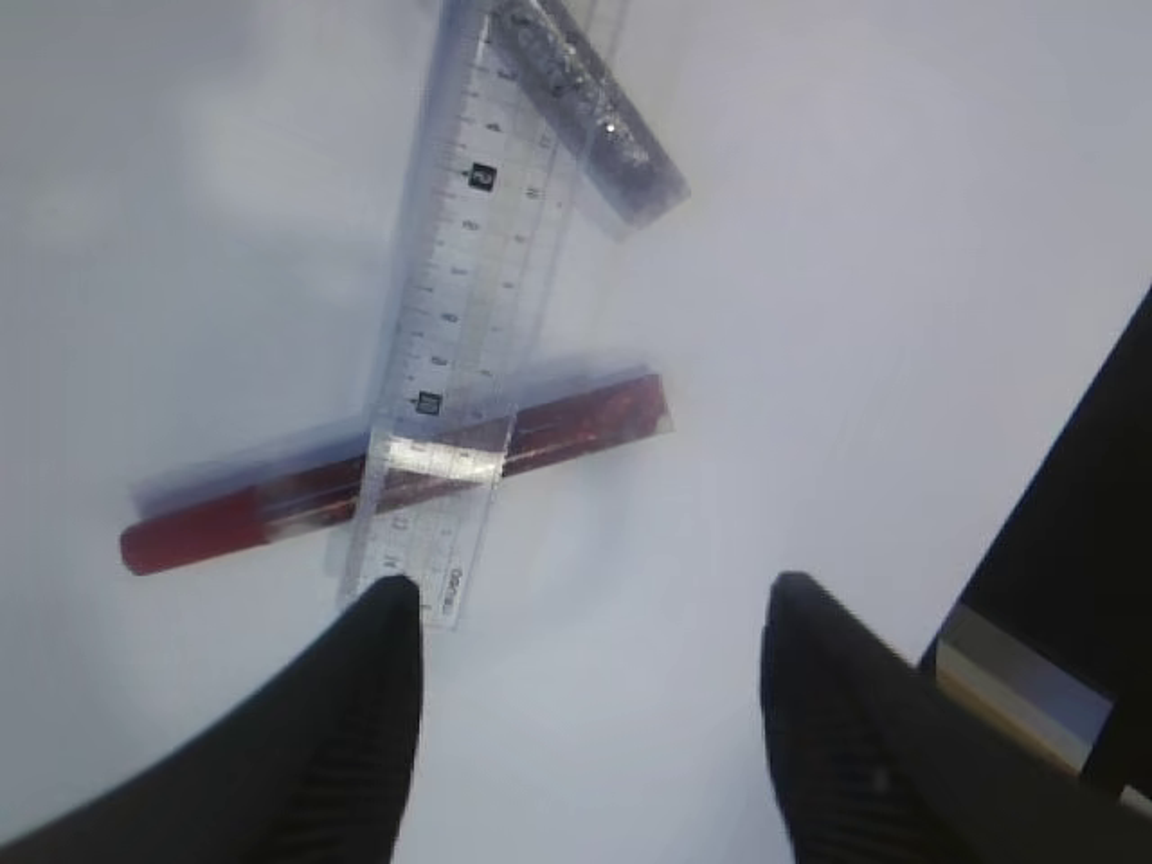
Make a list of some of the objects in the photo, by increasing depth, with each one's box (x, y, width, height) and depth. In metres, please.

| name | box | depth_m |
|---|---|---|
| clear plastic ruler | [340, 0, 286, 628] | 0.190 |
| dark red marker | [121, 374, 547, 200] | 0.203 |

